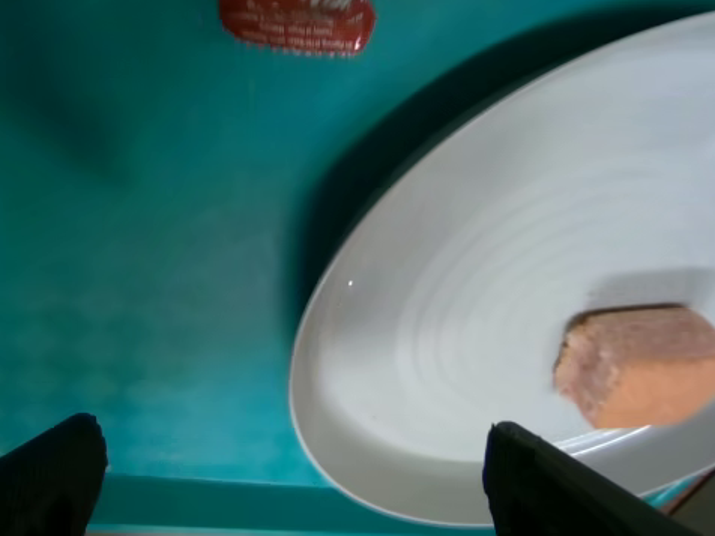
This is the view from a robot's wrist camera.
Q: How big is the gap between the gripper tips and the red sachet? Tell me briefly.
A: My estimate: 7.8cm.
